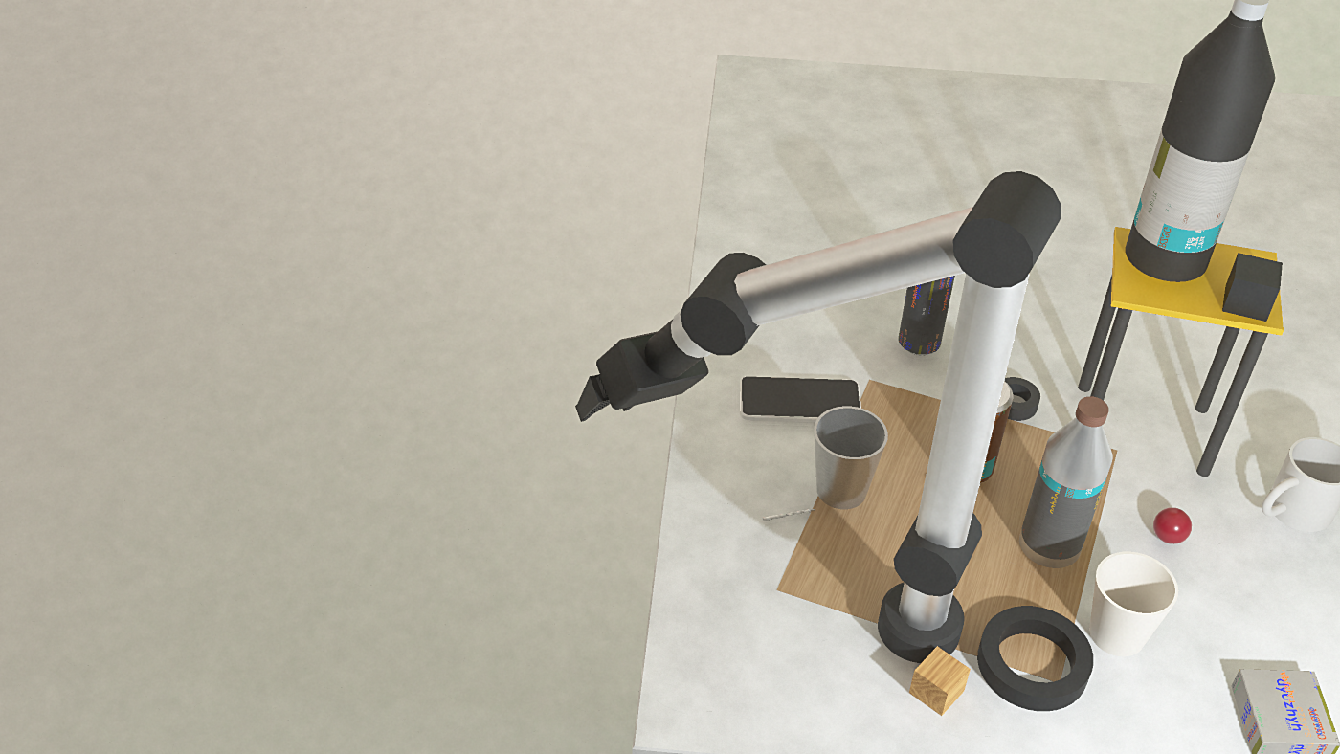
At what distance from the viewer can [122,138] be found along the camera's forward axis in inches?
142.19

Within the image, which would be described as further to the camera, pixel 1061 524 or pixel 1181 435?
pixel 1181 435

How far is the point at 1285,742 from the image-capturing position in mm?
1376

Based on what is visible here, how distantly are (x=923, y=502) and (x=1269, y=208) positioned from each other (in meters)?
0.975

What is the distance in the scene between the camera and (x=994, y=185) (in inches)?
44.71

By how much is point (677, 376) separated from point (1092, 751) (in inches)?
21.20

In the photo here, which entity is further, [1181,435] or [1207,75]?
[1181,435]

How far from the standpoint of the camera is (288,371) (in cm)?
302.6

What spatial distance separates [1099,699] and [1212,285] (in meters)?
0.454

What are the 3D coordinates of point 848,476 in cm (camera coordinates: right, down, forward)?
(19.2, 10.8, 156.4)

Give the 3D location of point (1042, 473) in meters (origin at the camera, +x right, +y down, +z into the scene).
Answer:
(0.383, 0.099, 1.496)

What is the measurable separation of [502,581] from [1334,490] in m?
1.509

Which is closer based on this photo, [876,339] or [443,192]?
[876,339]

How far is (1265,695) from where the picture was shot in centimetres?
141.4

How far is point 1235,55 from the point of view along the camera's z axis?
137.4 centimetres

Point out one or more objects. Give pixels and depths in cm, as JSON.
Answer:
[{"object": "mug", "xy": [1303, 492], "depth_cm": 157.3}, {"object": "cup", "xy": [1132, 592], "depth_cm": 149.4}]

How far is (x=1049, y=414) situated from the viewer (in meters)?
1.728

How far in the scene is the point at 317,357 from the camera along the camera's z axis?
10.037 ft
